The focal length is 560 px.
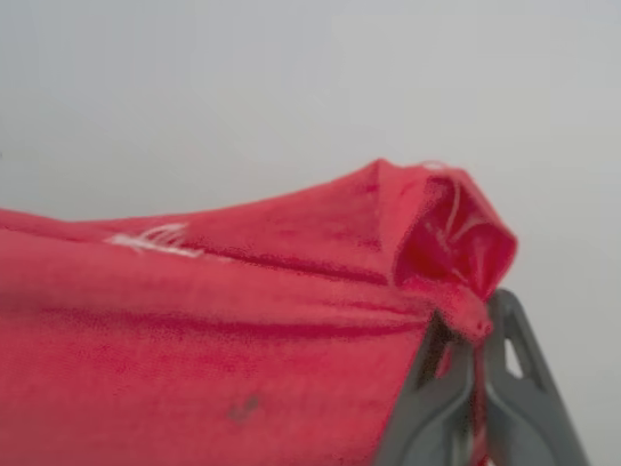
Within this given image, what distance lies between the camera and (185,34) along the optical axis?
16.31 inches

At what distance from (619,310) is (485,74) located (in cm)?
20.0

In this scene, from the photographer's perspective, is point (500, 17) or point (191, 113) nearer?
point (500, 17)

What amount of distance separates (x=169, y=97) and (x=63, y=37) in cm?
7.9

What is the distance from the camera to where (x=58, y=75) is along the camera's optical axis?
1.505 feet

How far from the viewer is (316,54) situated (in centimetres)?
38.8

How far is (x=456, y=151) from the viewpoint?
0.378 meters

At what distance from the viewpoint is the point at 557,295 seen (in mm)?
390

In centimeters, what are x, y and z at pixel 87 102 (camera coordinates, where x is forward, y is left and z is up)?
(45.9, 15.2, 9.1)

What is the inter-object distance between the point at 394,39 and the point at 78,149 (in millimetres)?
253

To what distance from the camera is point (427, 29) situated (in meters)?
0.358

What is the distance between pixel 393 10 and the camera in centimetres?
36.1

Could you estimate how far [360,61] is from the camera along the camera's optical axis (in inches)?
14.93

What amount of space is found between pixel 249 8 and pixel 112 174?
0.169 meters

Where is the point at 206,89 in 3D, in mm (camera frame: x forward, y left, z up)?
(424, 67, 98)

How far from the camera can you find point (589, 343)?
0.395 metres

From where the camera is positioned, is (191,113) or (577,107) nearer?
(577,107)

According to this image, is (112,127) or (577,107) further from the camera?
(112,127)

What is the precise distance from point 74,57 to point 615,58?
0.366 metres

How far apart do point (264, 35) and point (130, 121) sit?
122mm

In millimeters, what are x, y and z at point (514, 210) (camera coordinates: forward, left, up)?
(377, -141, 18)
